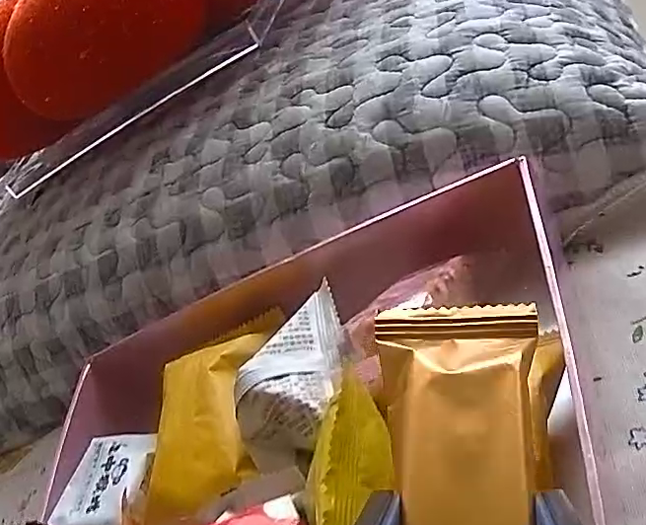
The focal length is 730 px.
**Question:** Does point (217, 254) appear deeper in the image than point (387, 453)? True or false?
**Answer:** True

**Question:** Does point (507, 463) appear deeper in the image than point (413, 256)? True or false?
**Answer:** False

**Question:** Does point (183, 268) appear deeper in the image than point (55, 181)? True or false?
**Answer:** False

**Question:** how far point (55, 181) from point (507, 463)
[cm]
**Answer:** 49

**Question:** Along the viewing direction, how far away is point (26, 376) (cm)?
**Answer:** 44

